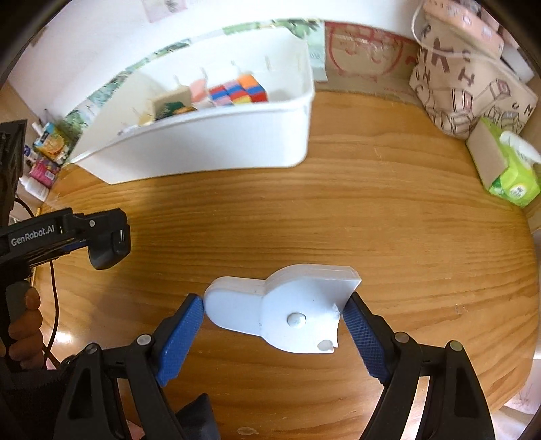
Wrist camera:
Find the depth of the surface at 196,96. [centimeters]
About 26 cm.
Give the depth of the surface at 113,222 relative to the camera. [centimeters]
About 14 cm from the camera.
Determine the distance from the surface at 196,96 to the surface at 370,388. [centimeters]
That's roughly 42 cm.
More than 15 cm between the camera and the surface at 183,70?
yes
How far does the camera sit from the surface at 229,317, in centimeters?
The camera is 11 cm from the surface at 229,317.
